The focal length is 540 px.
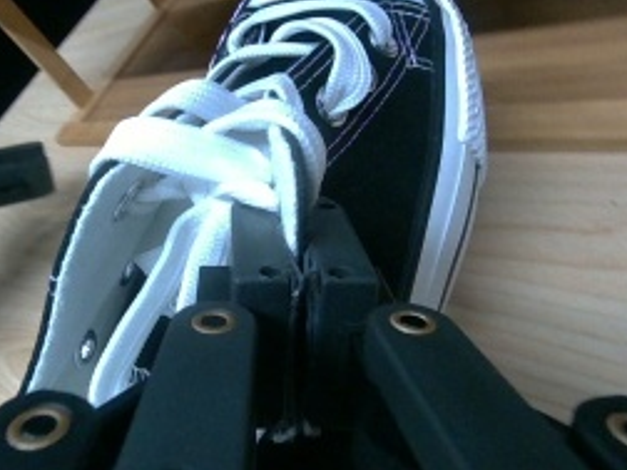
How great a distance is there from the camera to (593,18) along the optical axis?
27.7 centimetres

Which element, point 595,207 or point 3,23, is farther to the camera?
point 3,23

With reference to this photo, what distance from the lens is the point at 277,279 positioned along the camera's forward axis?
8.0 centimetres

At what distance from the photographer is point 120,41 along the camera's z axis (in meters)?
0.537

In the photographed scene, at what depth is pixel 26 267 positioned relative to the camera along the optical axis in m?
0.361

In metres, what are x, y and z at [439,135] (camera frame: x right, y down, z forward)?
(0.031, -0.026, 0.144)

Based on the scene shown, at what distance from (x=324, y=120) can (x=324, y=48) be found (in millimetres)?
25

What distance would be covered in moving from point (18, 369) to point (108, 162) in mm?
248

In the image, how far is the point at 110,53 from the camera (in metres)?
0.527

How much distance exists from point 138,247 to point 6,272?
295 mm

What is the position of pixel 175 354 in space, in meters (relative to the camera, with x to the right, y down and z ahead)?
(-0.017, 0.015, 0.065)

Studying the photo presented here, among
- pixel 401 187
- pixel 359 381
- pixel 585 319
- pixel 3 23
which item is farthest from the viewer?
pixel 3 23

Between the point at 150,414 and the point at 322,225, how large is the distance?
52mm

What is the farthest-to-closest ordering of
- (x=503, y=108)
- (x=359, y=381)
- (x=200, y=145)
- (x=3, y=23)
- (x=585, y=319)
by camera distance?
(x=3, y=23)
(x=503, y=108)
(x=585, y=319)
(x=200, y=145)
(x=359, y=381)

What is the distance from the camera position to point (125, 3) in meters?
0.596

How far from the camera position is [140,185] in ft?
0.404

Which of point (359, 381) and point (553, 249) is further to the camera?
point (553, 249)

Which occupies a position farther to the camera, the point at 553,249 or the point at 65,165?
the point at 65,165

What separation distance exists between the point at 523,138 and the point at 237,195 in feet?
0.583

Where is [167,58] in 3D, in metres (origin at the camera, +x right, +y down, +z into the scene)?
(-0.126, -0.153, 0.450)

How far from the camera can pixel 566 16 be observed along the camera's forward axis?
28.6cm

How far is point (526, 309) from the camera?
214 millimetres

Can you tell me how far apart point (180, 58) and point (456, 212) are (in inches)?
14.21
